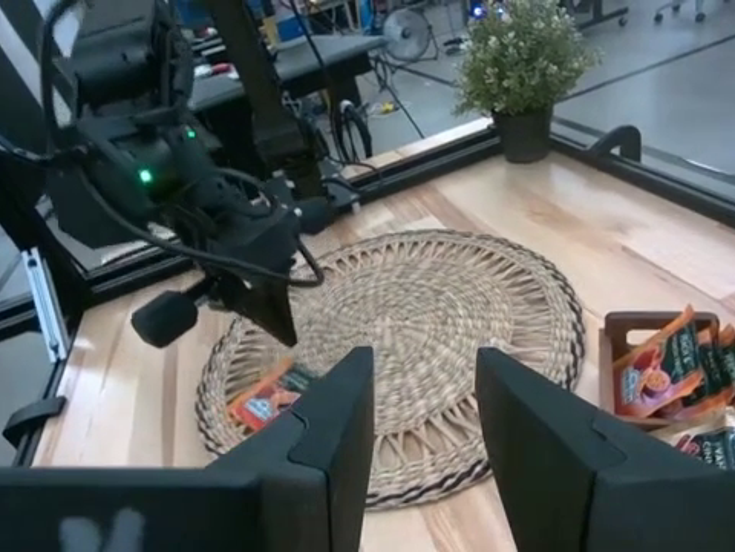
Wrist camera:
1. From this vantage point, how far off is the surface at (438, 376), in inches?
16.6
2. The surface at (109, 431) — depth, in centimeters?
48.2
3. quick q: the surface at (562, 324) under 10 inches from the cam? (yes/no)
no
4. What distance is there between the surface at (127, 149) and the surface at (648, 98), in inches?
135.5
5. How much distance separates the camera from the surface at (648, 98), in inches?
118.6
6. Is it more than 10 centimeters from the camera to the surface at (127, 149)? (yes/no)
yes
